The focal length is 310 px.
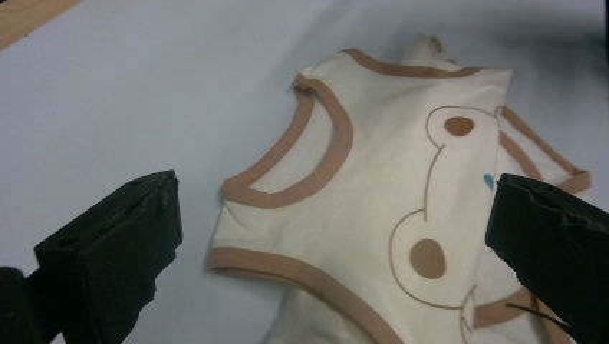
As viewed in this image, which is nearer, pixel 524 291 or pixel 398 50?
pixel 524 291

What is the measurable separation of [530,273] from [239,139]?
0.20m

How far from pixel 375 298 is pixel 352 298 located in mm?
15

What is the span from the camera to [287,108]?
9.97 inches

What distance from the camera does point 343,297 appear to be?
0.17 metres

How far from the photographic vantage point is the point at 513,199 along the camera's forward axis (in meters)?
0.08

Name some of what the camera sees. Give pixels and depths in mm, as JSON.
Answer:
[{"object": "bodysuit", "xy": [359, 199], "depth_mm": 207}]

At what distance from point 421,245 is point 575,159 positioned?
16.7 centimetres

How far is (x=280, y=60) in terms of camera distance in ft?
0.93

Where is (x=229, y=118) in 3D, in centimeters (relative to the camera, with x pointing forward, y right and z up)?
(24.4, -5.9, 4.2)

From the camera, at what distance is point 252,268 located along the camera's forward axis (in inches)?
6.84

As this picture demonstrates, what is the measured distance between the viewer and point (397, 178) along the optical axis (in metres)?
0.21

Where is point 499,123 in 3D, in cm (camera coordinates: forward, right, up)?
(24.4, 15.3, 3.8)

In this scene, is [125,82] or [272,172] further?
[125,82]

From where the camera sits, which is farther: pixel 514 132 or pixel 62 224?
pixel 514 132

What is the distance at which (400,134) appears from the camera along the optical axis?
0.23m

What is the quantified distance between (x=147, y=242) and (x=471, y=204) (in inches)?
7.61

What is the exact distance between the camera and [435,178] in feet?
0.69
